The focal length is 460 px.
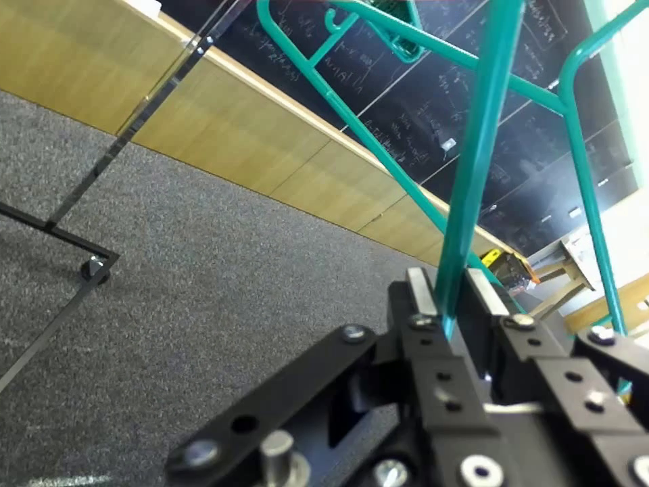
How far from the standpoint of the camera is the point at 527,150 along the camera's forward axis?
385.3 centimetres

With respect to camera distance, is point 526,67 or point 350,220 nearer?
point 526,67

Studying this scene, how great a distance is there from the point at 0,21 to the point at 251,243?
4.823 ft

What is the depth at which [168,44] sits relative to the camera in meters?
2.07

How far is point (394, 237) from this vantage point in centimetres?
426.0

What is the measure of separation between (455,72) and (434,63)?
7.30 inches

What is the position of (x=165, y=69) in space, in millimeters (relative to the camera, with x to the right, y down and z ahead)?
(-726, -799, 2167)

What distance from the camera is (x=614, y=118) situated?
12.614 feet

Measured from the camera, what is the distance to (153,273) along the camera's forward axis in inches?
80.20

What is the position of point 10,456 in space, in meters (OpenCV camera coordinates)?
(-0.838, 0.572, 1.291)

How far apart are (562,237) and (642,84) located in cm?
267.0

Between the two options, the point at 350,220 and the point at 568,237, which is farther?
the point at 568,237

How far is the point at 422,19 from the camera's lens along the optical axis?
2449 mm

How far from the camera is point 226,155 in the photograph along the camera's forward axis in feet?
9.07

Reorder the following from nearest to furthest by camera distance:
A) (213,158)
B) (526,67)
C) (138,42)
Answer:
(138,42) → (213,158) → (526,67)

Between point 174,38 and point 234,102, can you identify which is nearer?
point 174,38

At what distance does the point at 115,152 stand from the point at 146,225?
792 mm

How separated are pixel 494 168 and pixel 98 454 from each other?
352.0 cm

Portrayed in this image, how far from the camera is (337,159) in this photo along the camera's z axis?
10.207 ft

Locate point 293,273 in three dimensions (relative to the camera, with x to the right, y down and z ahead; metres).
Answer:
(-0.190, 0.187, 2.883)

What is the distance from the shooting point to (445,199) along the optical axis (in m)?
4.04

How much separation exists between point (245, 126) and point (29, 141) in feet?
3.38

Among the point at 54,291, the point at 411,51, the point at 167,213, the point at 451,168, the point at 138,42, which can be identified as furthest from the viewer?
the point at 451,168
